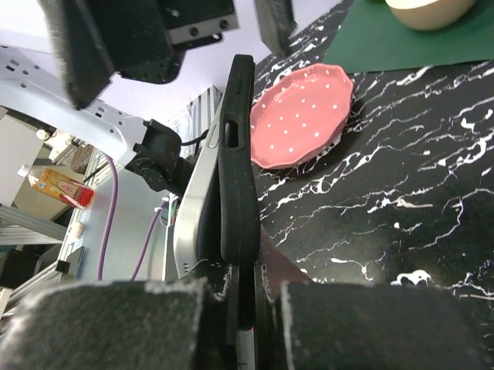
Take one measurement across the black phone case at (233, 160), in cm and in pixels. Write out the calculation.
True size: about 1.1 cm
Edge pixels: (218, 161), (250, 160)
Apparent size = sqrt((250 - 218)^2 + (161 - 160)^2) = 32 px
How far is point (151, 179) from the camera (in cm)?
47.5
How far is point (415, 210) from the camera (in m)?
0.31
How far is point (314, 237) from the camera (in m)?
0.37
